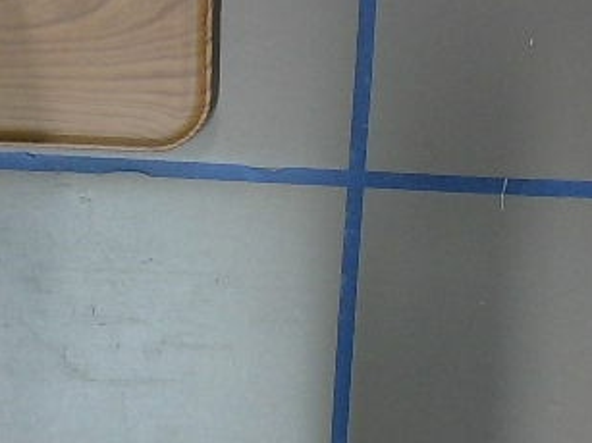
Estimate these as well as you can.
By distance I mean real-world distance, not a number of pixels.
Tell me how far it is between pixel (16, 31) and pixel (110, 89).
Approximately 6.3 centimetres.

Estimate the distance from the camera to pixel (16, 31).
Its depth is about 51.4 centimetres.

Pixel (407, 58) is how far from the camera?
Somewhere near 52.1 centimetres.

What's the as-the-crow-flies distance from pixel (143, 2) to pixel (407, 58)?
Somewhere around 15.5 centimetres.

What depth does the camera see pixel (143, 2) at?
It's about 51.3 centimetres away.

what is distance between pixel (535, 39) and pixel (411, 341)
I'd say 19.1 centimetres.

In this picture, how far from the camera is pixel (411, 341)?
I'd say 53.7 centimetres.

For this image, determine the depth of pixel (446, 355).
Pixel (446, 355) sits about 53.8 centimetres away.

